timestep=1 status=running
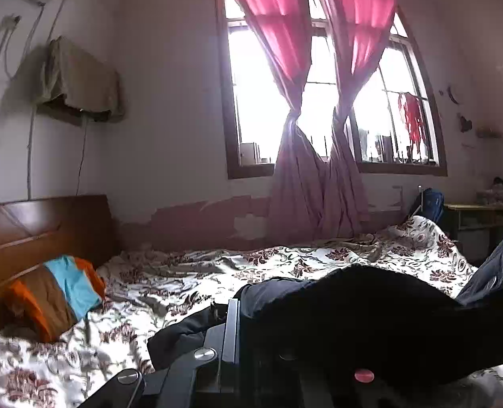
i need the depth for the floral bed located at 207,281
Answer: about 0.89 metres
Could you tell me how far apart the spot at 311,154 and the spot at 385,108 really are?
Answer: about 0.82 metres
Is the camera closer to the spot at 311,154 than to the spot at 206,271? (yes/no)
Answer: no
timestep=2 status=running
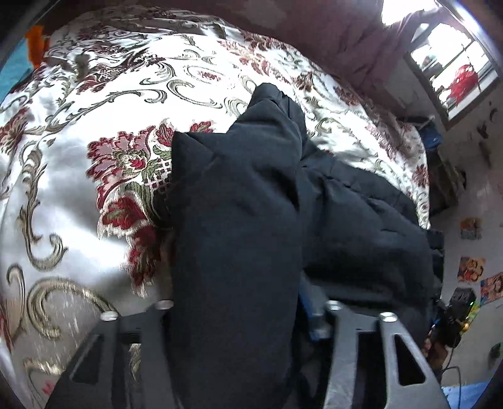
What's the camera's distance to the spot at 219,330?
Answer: about 0.06 metres
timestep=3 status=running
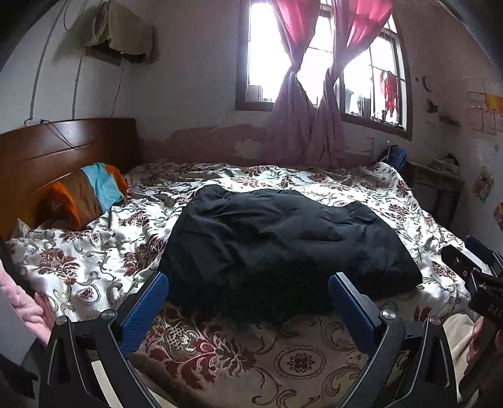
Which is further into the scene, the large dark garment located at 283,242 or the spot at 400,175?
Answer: the spot at 400,175
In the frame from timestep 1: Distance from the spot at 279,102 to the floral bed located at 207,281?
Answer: about 1.33 metres
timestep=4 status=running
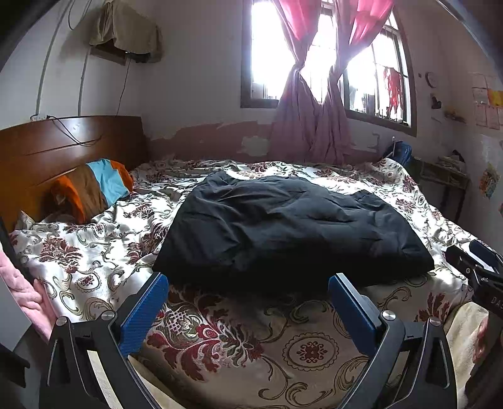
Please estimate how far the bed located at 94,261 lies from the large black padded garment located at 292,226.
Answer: about 0.48 metres
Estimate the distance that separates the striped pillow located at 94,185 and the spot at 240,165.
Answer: about 0.90 metres
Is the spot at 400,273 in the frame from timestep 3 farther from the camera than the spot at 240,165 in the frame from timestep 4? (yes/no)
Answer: no
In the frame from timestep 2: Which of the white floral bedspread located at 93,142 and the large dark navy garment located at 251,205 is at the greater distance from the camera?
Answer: the white floral bedspread
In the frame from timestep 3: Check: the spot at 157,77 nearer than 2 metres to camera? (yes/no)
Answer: yes
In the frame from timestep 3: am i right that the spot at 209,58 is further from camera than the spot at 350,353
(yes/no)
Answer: yes
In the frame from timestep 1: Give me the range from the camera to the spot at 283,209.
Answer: about 1.59 metres
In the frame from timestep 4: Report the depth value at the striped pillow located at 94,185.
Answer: about 0.68 metres
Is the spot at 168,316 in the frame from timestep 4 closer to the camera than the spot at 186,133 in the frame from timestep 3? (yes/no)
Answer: yes
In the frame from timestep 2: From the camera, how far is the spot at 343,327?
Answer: about 0.06 metres
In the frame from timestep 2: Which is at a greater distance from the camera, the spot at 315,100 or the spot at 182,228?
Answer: the spot at 315,100
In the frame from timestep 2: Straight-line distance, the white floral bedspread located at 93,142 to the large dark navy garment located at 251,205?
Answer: about 0.14 metres
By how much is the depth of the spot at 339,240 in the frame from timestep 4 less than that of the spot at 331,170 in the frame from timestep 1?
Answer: 1.30 metres
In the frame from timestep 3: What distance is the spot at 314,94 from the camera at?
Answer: about 1.33 metres
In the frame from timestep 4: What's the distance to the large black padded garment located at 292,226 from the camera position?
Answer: about 0.30 metres
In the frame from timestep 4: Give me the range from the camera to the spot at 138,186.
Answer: about 1.07 metres
